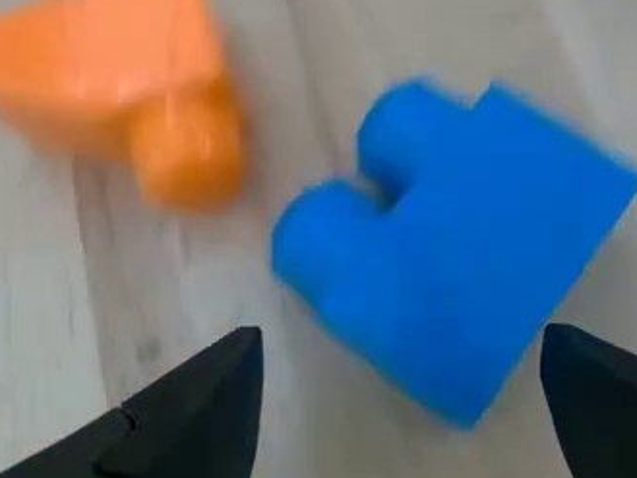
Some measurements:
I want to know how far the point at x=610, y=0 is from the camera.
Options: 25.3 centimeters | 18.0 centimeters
18.0 centimeters
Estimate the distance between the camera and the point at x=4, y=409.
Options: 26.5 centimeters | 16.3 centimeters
16.3 centimeters
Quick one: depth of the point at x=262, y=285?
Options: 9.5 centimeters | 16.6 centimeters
16.6 centimeters
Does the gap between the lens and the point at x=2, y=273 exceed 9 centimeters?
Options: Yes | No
Yes
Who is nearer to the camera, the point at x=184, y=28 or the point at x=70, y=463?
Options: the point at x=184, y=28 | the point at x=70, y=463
the point at x=70, y=463
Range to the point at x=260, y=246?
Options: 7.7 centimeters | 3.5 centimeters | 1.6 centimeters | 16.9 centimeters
16.9 centimeters
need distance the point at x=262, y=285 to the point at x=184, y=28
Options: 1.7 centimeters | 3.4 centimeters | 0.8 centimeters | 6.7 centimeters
6.7 centimeters
